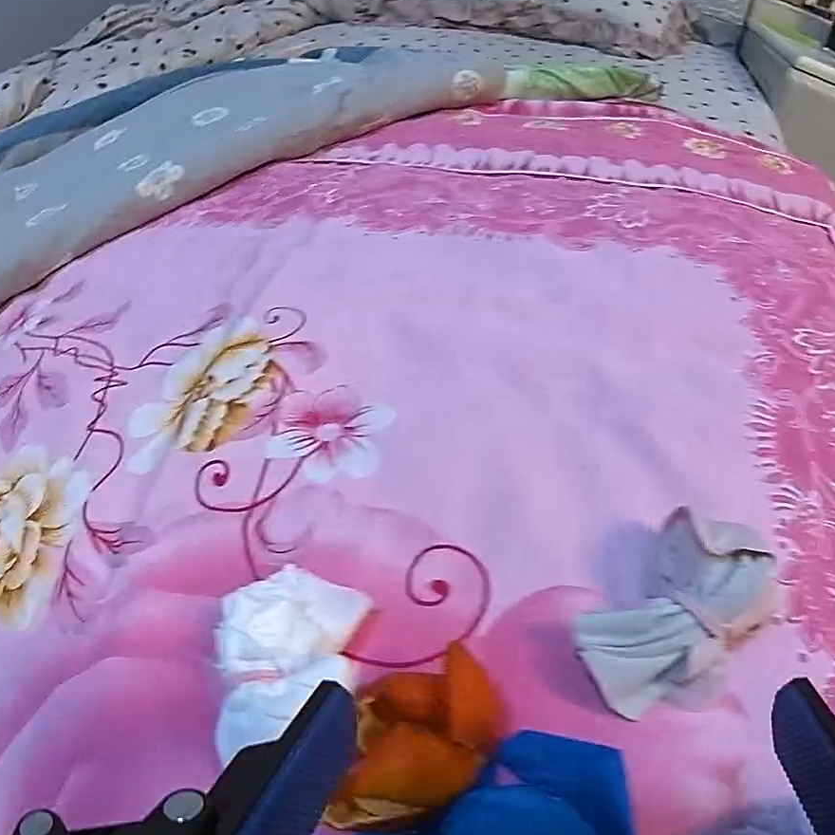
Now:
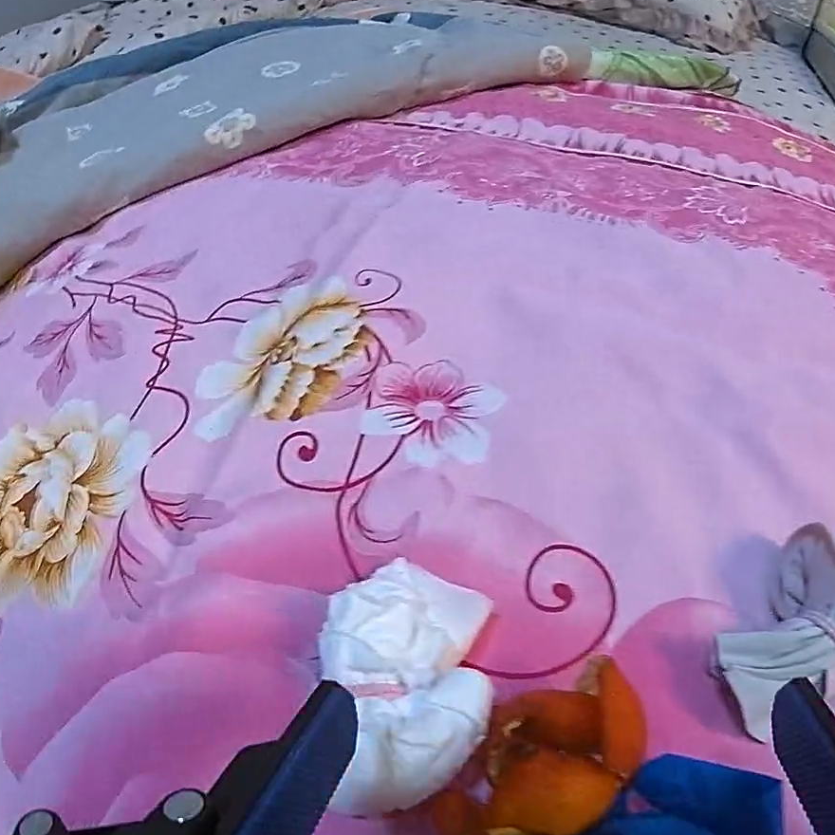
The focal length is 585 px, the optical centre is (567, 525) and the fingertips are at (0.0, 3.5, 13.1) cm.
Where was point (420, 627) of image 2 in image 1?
[298, 621]
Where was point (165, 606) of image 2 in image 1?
[103, 620]
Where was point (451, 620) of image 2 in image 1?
[330, 615]
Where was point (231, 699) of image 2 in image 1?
[156, 696]
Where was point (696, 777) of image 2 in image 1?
[553, 751]
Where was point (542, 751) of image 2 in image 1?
[398, 726]
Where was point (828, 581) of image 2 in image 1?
[690, 560]
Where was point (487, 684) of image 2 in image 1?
[354, 668]
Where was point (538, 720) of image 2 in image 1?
[389, 697]
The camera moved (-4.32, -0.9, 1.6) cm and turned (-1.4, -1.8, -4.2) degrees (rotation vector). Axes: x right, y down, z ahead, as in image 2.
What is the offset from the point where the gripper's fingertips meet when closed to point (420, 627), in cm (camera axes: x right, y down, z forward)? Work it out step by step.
Same point in image 1: (298, 621)
Lens distortion: too large to triangulate
Depth ≈ 16.6 cm
Right of the camera ≈ -4.3 cm
Down from the camera ≈ 3.0 cm
From the fingertips = (right, down, depth) - fingertips = (-4.3, 3.0, 16.6) - (0.0, 3.5, 13.1) = (-4.3, -0.5, 3.5) cm
Between the fingers? no
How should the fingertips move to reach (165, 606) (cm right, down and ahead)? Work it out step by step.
Same point in image 1: (103, 620)
Lens distortion: too large to triangulate
Depth ≈ 17.8 cm
Right of the camera ≈ -14.9 cm
Down from the camera ≈ 3.0 cm
From the fingertips = (right, down, depth) - fingertips = (-14.9, 3.0, 17.8) - (0.0, 3.5, 13.1) = (-14.9, -0.5, 4.7) cm
Between the fingers? no
